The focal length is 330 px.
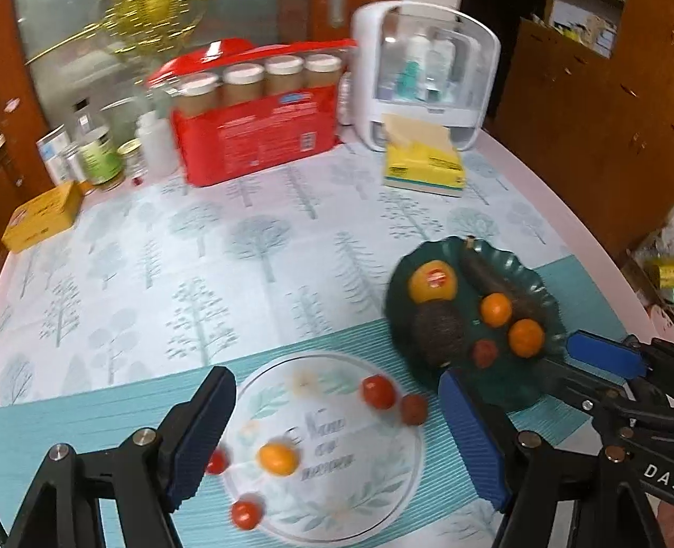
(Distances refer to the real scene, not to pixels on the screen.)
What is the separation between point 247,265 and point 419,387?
261mm

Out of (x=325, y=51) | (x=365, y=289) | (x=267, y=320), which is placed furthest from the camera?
(x=325, y=51)

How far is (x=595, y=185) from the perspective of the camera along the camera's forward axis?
1.377 metres

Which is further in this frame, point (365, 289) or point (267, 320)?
point (365, 289)

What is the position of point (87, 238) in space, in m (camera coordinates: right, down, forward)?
(-0.430, -0.067, 0.438)

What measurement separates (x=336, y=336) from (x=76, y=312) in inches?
14.57

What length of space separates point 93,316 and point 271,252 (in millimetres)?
270

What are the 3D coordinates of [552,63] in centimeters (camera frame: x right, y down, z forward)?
(130.4, -129.3, 133.6)

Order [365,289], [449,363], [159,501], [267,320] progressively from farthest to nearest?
[365,289] → [267,320] → [449,363] → [159,501]

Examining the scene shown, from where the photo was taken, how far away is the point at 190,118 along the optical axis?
15.50 inches

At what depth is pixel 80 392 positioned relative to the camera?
283 millimetres

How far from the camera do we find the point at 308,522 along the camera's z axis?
9.16 inches

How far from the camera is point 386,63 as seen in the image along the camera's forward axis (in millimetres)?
527

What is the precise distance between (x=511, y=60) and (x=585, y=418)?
2.276m

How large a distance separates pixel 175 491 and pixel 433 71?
0.692 m

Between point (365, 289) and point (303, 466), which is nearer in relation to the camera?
point (303, 466)

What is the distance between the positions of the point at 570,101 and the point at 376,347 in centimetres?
198.9

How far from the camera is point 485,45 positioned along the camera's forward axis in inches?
17.58

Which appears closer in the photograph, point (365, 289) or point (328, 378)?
point (328, 378)

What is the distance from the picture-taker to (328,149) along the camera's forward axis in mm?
588

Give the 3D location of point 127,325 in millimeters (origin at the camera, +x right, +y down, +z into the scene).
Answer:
(-265, 62, 347)

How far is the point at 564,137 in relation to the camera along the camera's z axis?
1.478 meters

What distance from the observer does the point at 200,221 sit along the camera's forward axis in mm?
463
